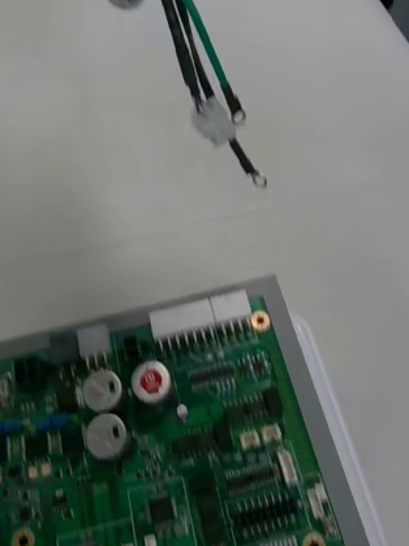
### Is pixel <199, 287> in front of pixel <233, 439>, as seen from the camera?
No

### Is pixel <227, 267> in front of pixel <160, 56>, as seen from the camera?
Yes

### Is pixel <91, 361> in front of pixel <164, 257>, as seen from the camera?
Yes

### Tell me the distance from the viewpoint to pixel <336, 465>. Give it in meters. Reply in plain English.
The distance from the camera to pixel <336, 465> is 0.228 m.

